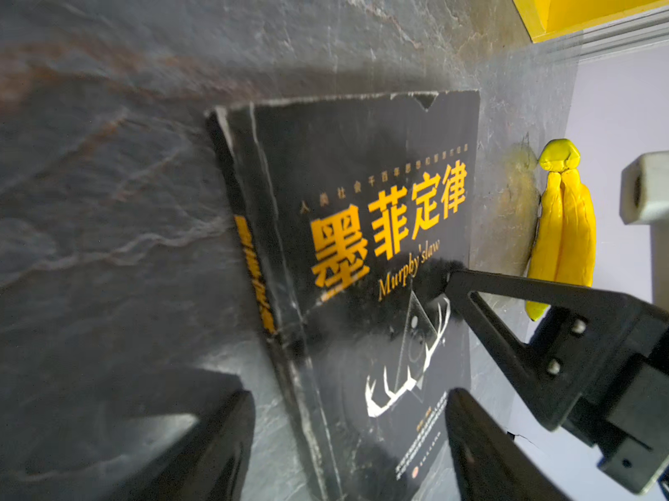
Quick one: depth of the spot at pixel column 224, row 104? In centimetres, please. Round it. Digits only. 8
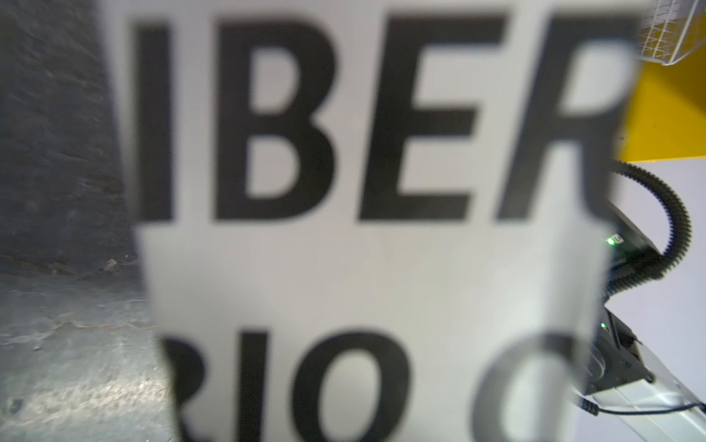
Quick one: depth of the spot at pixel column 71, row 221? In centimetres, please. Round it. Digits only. 12
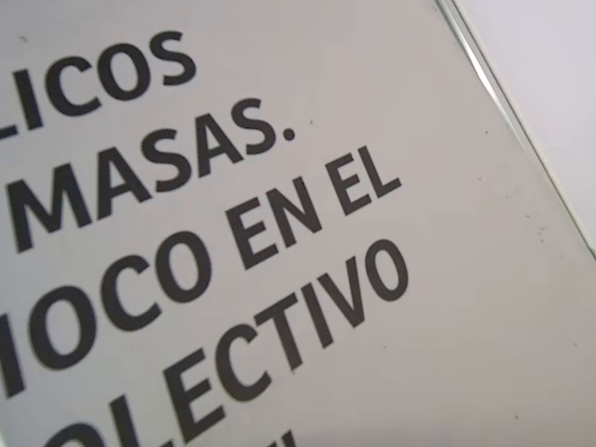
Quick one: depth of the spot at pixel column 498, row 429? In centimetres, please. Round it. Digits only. 12
